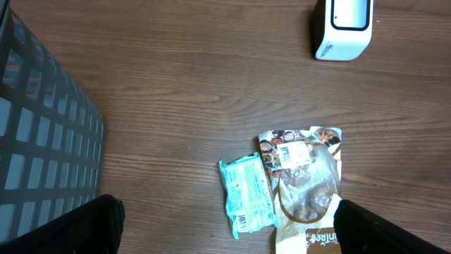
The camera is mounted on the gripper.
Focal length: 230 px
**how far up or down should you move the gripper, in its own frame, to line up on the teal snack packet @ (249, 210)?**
8.0 in down

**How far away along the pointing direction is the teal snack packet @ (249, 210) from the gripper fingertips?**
about 7.7 in

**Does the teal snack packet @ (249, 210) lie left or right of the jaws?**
right

